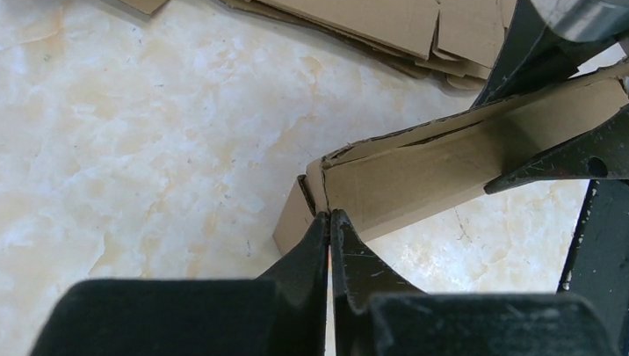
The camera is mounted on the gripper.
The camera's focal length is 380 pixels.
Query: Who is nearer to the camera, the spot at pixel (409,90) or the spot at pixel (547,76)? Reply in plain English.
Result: It looks like the spot at pixel (547,76) is nearer.
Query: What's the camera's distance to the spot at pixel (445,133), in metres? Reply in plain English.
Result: 0.170 m.
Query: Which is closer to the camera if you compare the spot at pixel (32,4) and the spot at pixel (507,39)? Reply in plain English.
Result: Pretty sure it's the spot at pixel (507,39).
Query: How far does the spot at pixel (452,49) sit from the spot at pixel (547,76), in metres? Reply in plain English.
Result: About 0.174 m apart.
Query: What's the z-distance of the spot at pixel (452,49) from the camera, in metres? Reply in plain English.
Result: Roughly 0.322 m from the viewpoint.
